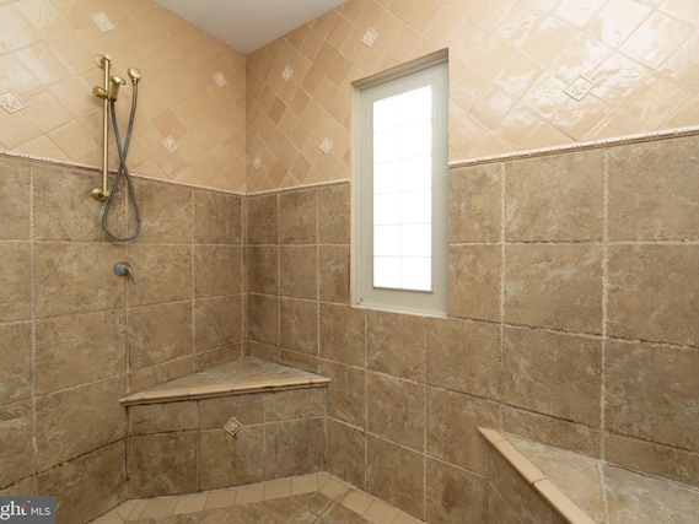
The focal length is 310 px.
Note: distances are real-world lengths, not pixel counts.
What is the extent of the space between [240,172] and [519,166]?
1.64 metres

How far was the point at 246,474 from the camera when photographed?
160 cm

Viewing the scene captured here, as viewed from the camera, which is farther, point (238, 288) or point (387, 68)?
point (238, 288)

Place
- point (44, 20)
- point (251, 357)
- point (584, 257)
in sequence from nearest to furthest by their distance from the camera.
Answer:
point (584, 257)
point (44, 20)
point (251, 357)

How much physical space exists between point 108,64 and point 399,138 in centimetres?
133

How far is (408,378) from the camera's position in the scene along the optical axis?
1.41 meters

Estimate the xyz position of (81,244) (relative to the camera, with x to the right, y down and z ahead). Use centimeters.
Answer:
(-118, -8, 141)

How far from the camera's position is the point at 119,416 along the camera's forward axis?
4.98ft

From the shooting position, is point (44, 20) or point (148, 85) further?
point (148, 85)

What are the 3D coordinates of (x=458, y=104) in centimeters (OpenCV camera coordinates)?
(46, -66, 126)

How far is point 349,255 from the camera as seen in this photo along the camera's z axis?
1.61 metres

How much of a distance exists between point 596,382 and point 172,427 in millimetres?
1842

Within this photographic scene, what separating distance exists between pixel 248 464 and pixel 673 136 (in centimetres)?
220

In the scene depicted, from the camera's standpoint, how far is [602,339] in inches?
39.3

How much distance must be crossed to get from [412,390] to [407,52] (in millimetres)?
1556

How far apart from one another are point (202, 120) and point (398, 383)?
6.00ft

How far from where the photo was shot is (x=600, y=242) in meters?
1.00

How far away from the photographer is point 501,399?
3.87 feet

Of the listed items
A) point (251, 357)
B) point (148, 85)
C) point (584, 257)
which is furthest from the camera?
point (251, 357)

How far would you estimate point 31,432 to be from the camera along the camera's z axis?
1260 millimetres

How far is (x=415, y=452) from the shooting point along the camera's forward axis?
1.39 m

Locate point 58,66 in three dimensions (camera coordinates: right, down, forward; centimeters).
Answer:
(-121, -81, 134)
